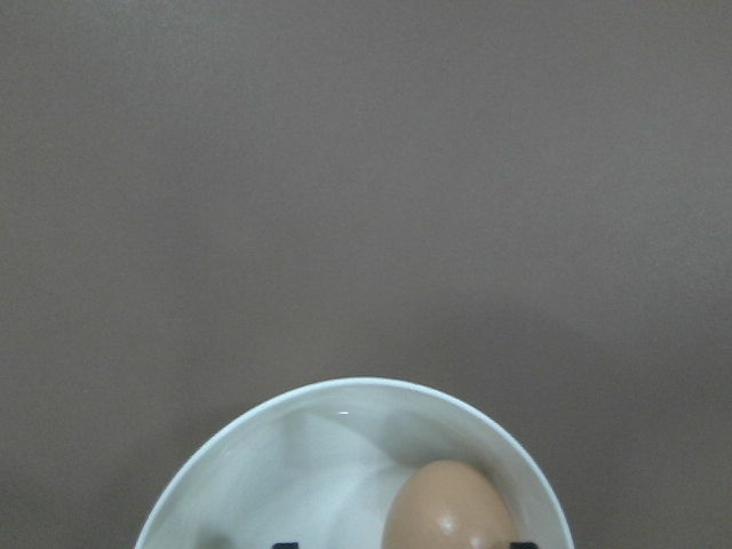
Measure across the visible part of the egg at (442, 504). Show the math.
Real size ≈ 3.4 cm
Endpoints: (392, 504), (504, 504)
Apparent size = 504 - 392 = 112 px
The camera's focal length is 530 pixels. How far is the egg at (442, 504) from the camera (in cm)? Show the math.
Distance = focal length * real size / apparent size = 530 * 3.4 / 112 = 16.1 cm
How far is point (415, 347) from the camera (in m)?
0.19
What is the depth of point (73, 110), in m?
0.18
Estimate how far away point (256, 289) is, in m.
0.19
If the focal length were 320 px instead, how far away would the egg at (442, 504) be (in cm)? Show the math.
Distance = focal length * real size / apparent size = 320 * 3.4 / 112 = 9.7 cm
